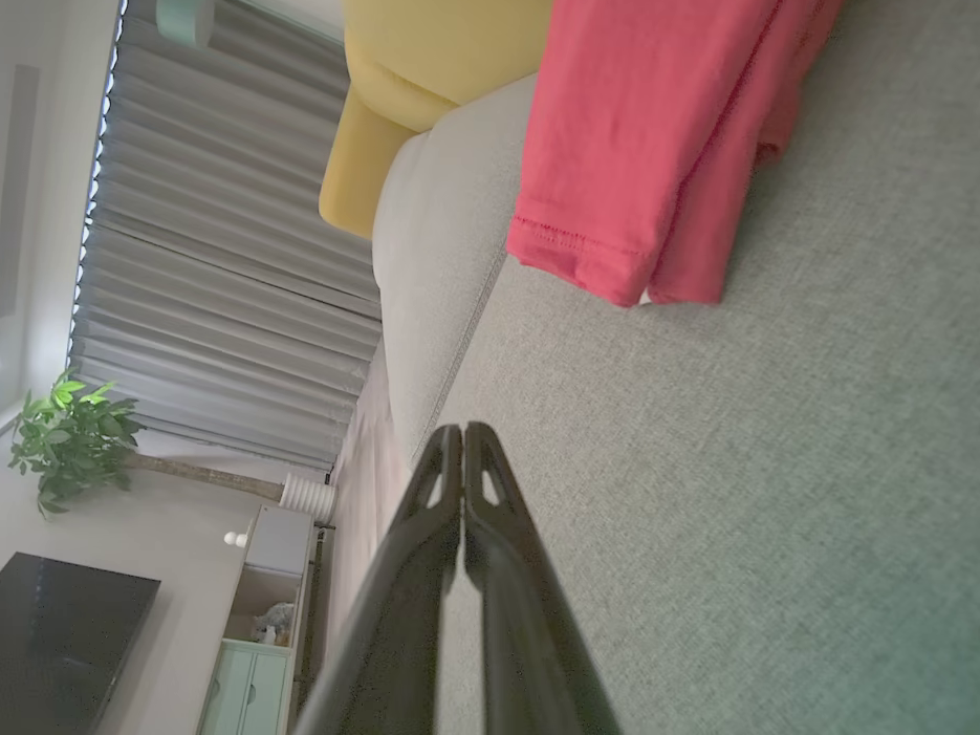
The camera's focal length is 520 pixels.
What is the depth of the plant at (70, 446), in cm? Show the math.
Real span ≈ 71.8 cm
Edge pixels: (31, 473), (133, 403)
Span in the image = √((133 − 31)² + (473 − 403)²) = 124 px
Depth = focal length × real span ÷ span in the image = 520 × 71.8 ÷ 124 = 301.1 cm
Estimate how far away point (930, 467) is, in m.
0.11
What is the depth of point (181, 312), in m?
3.58
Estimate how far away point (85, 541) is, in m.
2.84
